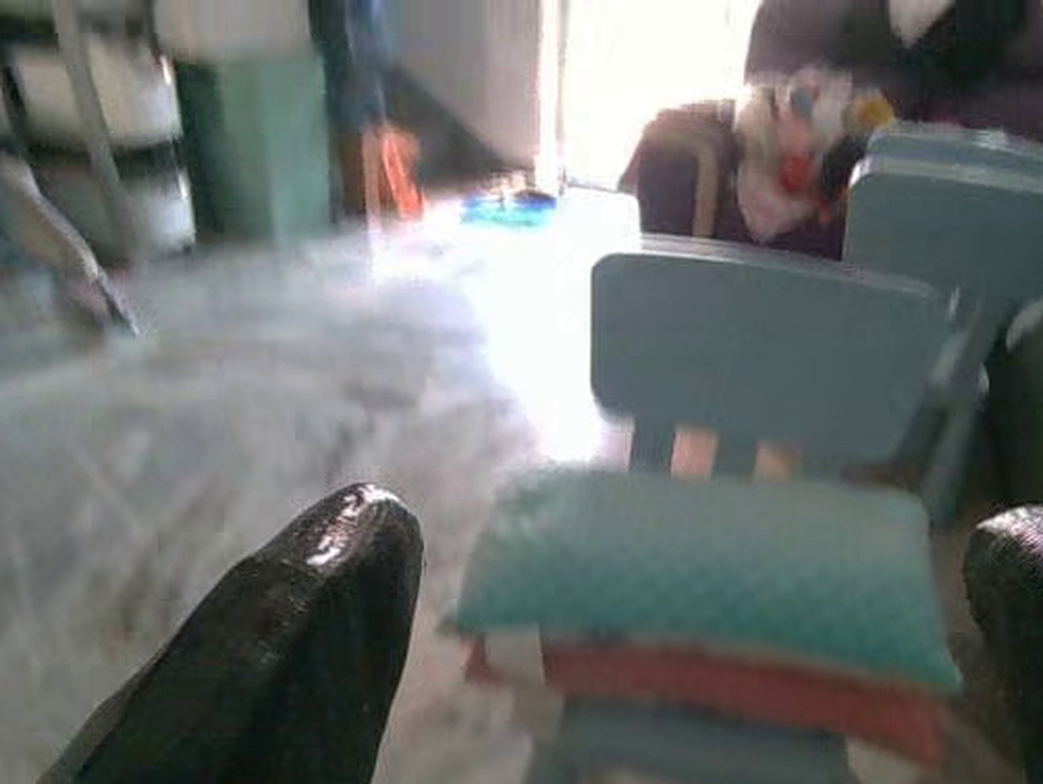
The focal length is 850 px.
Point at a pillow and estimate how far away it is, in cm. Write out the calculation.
Position in the image: (811, 572)
Endpoints: (481, 538), (935, 592)
Span in pixels = sqrt((935 - 481)**2 + (592 - 538)**2) = 457 px
Physical span ~ 41.3 cm
Distance from the camera = focal length * physical span / span in pixels = 850 * 41.3 / 457 = 76.8 cm
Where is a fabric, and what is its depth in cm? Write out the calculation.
Position in the image: (894, 716)
Endpoints: (542, 651), (940, 729)
Span in pixels = sqrt((940 - 542)**2 + (729 - 651)**2) = 406 px
Physical span ~ 36.0 cm
Distance from the camera = focal length * physical span / span in pixels = 850 * 36.0 / 406 = 75.4 cm
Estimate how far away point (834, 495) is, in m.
0.845
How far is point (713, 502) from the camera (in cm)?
81.5
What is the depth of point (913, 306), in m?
0.859
